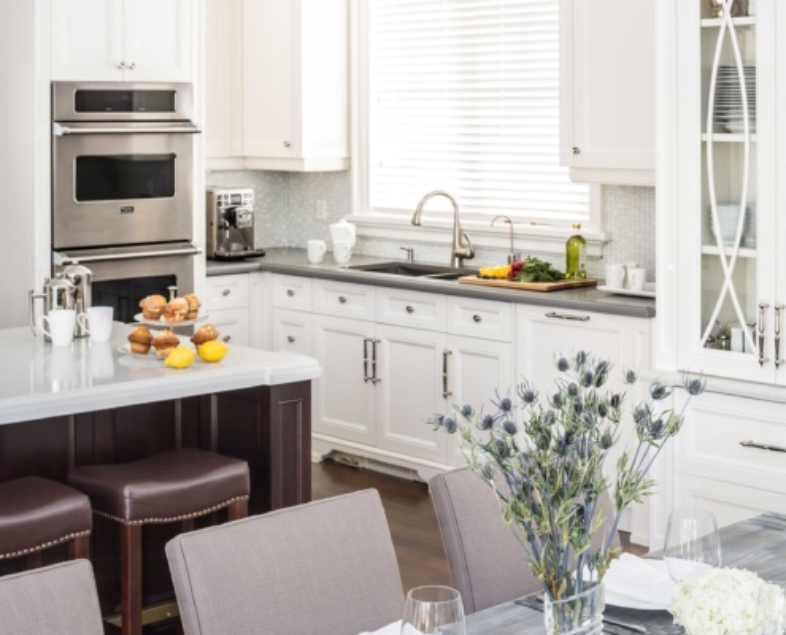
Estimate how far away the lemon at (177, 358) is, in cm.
390.0
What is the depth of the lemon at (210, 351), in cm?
399.0
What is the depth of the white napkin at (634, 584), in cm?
236.3
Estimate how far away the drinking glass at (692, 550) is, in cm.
213.1
